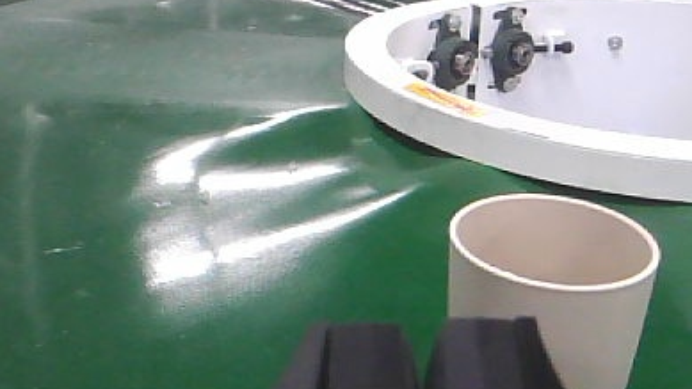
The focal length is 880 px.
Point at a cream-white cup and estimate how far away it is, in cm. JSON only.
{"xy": [566, 263], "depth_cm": 36.3}
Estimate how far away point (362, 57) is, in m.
0.781
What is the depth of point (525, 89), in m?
1.128
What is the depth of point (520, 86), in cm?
112.3
